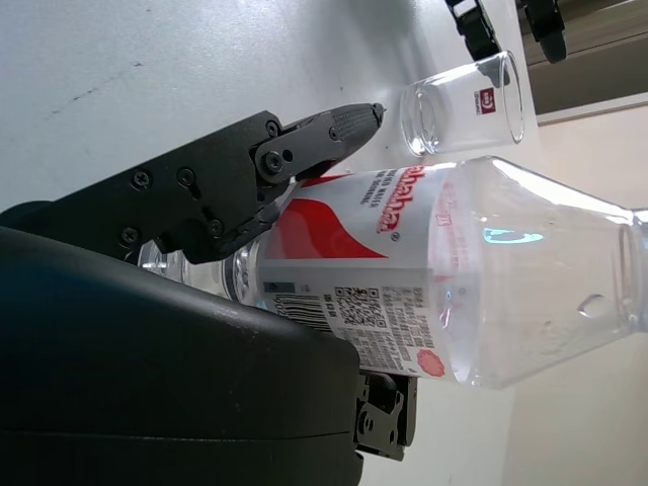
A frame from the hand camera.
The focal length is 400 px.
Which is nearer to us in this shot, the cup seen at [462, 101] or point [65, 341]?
Point [65, 341].
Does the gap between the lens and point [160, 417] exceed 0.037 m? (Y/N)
Y
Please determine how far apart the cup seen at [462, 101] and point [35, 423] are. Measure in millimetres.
Somewhere around 292 mm.
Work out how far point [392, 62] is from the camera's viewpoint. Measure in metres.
It's roughly 0.291 m from the lens.
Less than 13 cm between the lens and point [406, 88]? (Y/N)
N
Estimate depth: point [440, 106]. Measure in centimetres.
It's 28.8 cm away.
